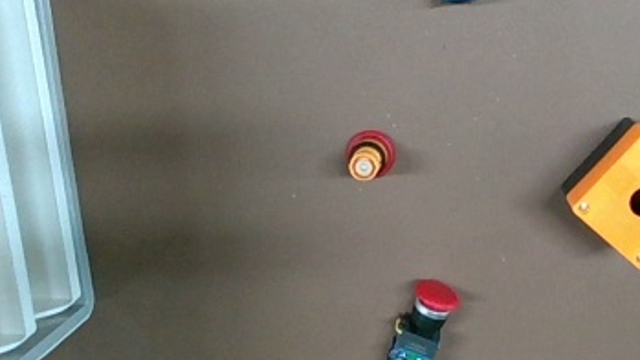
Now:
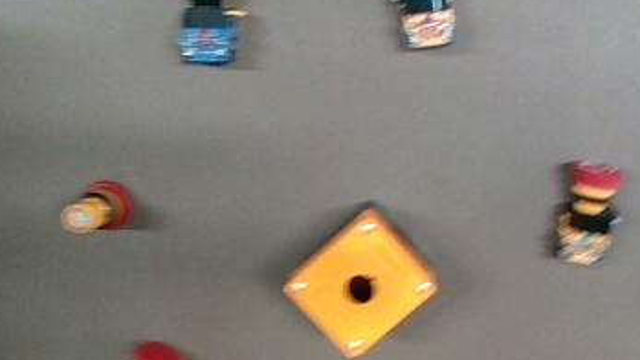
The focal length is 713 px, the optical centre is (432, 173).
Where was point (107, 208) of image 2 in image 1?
[380, 155]
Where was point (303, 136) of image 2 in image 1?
[557, 61]
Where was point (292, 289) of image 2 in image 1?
[580, 209]
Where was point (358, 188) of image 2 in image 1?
[615, 105]
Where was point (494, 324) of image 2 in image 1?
out of view
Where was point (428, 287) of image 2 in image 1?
out of view
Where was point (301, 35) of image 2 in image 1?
out of view
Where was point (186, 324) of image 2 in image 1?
[457, 259]
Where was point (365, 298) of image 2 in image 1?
out of view
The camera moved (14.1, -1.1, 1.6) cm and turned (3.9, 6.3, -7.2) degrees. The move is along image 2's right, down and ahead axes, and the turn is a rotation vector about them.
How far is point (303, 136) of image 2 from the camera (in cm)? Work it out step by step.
Same point in image 1: (557, 61)
Lens distortion: small
Without the rotation = (557, 61) rotated by (-3.9, -6.3, 7.2) degrees = (487, 123)
Parallax in x = 487 - 303 = 184 px
Pixels from centre = 487 - 432 = 55 px
Depth = (focal length * move right - pixels from centre * move ahead) / parallax = (713 * 14.1 - 55 * 1.6) / 184 = (10053.3 - 88) / 184 = 9965.3 / 184 = 54.2 cm
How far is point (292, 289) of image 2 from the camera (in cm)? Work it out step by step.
Same point in image 1: (580, 209)
Lens distortion: small
Without the rotation = (580, 209) rotated by (-3.9, -6.3, 7.2) degrees = (492, 270)
Parallax in x = 492 - 292 = 200 px
Pixels from centre = 492 - 432 = 60 px
Depth = (focal length * move right - pixels from centre * move ahead) / parallax = (713 * 14.1 - 60 * 1.6) / 200 = (10053.3 - 96) / 200 = 9957.3 / 200 = 49.8 cm
